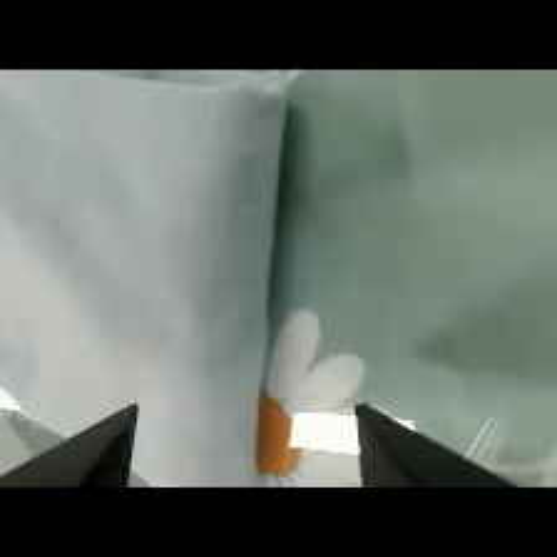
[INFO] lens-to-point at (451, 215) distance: 155 mm
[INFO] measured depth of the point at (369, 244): 174 mm
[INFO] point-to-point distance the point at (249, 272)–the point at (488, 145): 90 mm
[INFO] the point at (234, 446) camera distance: 244 mm
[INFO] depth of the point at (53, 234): 271 mm
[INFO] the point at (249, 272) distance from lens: 205 mm
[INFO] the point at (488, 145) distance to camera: 143 mm
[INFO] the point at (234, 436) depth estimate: 242 mm
